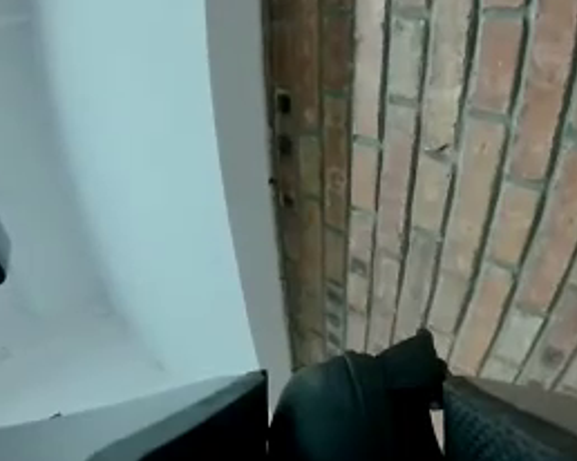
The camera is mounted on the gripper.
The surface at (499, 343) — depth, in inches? approx. 17.7 inches
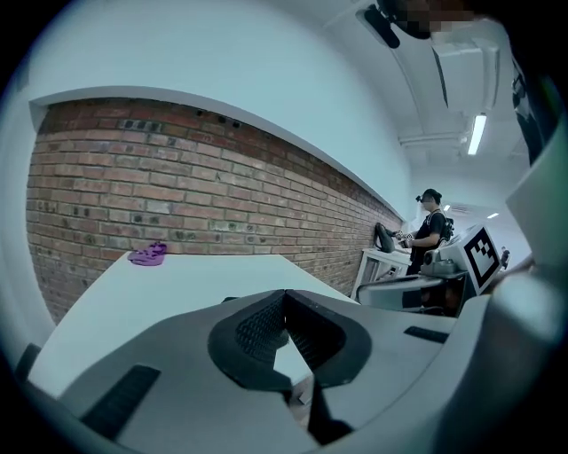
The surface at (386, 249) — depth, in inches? approx. 60.8 inches
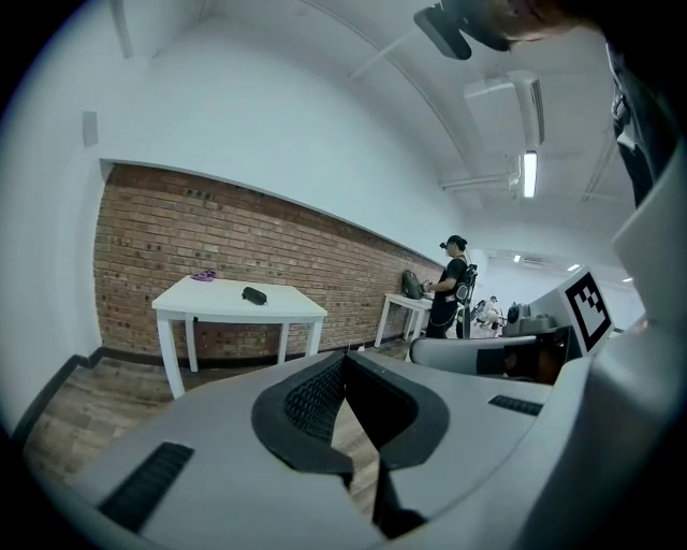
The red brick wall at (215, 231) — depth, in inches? approx. 37.8 inches
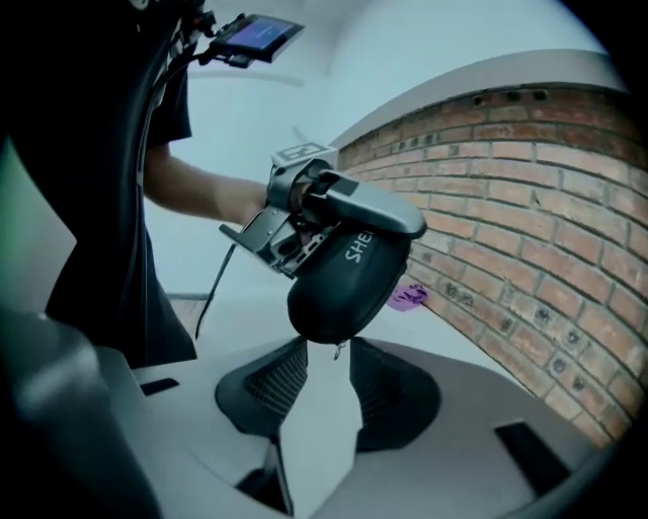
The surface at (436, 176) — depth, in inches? approx. 15.7 inches
